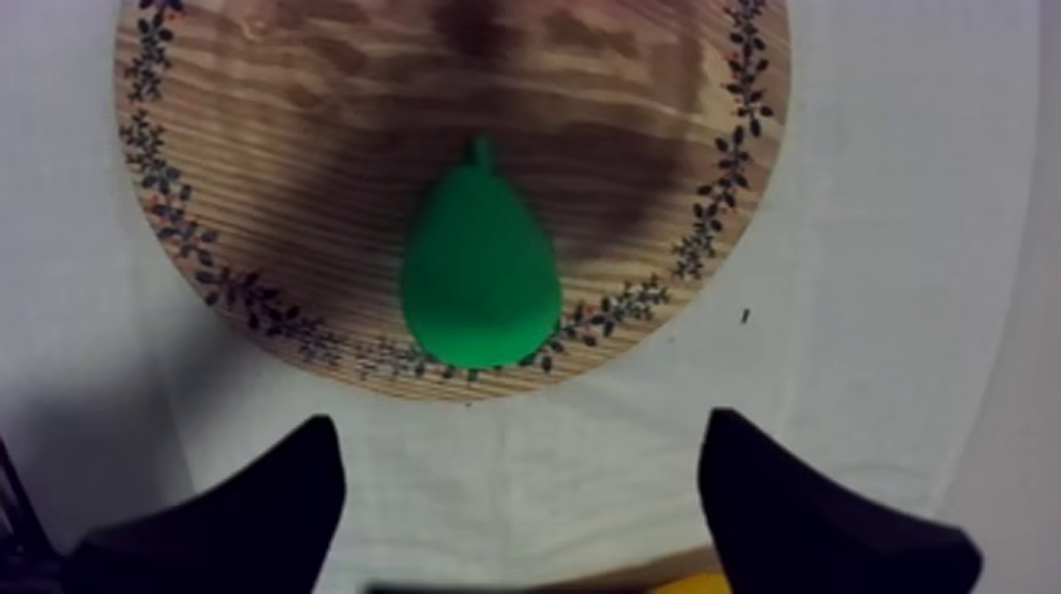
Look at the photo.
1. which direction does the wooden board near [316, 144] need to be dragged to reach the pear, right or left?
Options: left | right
right
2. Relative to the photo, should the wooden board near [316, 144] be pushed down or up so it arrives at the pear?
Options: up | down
down
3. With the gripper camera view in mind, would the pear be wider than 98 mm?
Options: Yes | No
No
